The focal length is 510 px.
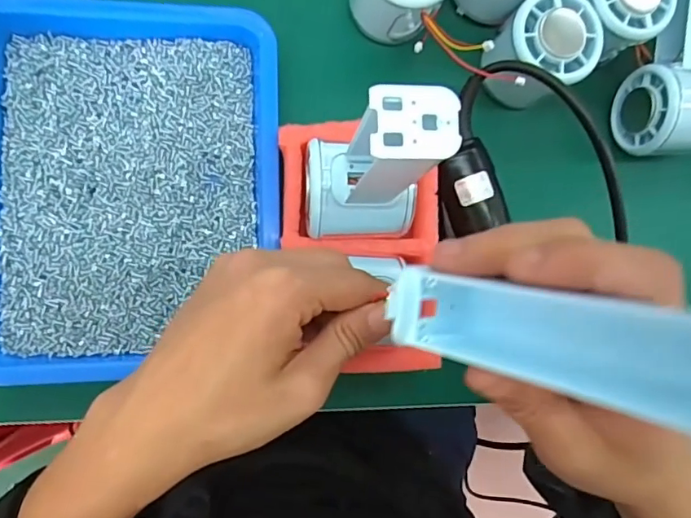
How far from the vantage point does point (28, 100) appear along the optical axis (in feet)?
0.99

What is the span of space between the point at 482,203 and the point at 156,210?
198mm

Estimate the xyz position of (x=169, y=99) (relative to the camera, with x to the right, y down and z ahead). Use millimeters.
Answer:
(-108, -98, 317)

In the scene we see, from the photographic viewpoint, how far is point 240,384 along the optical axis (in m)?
0.19

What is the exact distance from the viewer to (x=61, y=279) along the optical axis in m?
0.30

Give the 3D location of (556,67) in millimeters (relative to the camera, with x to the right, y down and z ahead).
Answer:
(126, -114, 307)

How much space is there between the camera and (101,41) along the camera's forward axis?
12.30 inches

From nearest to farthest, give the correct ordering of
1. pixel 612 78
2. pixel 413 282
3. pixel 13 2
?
1. pixel 413 282
2. pixel 13 2
3. pixel 612 78

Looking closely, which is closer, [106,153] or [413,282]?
[413,282]

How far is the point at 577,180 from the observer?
0.36 m

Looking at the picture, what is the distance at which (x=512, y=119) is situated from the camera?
1.265 ft

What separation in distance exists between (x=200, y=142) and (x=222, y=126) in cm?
1.7

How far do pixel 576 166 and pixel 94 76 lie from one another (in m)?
0.32

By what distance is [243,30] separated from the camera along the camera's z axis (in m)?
0.31

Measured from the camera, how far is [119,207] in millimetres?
307

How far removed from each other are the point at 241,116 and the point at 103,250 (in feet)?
0.38

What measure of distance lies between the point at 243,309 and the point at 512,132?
28.0 cm

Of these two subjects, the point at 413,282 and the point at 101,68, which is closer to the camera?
the point at 413,282

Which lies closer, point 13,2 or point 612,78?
point 13,2

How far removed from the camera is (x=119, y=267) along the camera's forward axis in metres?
0.30

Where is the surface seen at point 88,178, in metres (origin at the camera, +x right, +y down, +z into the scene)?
(-0.153, -0.048, 0.306)

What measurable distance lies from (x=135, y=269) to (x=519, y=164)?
0.28 metres

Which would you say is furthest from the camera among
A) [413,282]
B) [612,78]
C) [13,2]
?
[612,78]
